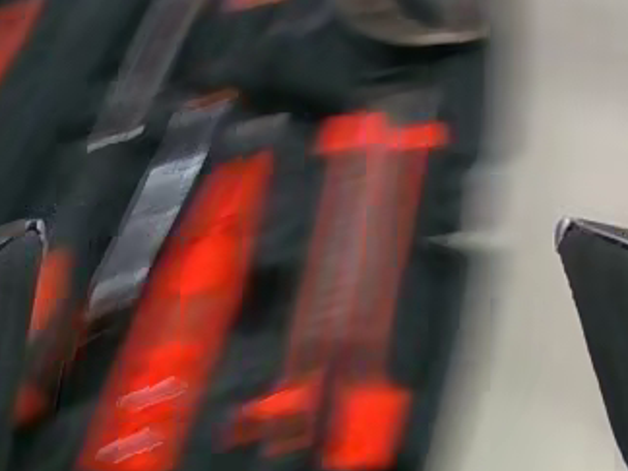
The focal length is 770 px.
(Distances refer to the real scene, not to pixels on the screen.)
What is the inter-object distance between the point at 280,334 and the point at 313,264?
24mm

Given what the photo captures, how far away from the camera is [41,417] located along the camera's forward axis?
0.638ft

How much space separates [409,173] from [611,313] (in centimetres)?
16.0

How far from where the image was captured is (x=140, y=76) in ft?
0.849

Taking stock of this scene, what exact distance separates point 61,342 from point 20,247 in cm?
12.2

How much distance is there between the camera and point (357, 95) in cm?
27.1

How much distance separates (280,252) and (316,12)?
0.336 feet

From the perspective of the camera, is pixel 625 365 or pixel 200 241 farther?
pixel 200 241

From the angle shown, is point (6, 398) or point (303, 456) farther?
point (303, 456)

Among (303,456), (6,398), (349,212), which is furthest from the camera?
(349,212)

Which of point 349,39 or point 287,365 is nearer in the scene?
point 287,365

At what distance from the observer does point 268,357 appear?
0.217 m

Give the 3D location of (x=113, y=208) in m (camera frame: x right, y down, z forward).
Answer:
(-0.061, -0.008, 0.230)

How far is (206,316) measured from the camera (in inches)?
8.56

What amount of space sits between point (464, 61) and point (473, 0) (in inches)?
1.28

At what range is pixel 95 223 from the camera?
0.225 meters

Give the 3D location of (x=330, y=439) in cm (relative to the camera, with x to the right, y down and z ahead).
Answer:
(0.4, 5.3, 20.3)

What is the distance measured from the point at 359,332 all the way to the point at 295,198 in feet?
0.163

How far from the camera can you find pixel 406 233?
9.39 inches

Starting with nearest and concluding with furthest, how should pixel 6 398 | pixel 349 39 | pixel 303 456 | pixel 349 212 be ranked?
pixel 6 398
pixel 303 456
pixel 349 212
pixel 349 39

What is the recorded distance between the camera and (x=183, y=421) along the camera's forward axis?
0.201 meters

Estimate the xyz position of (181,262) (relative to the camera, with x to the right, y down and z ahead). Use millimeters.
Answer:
(-39, 8, 224)

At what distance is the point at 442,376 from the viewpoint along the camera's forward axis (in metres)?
0.220
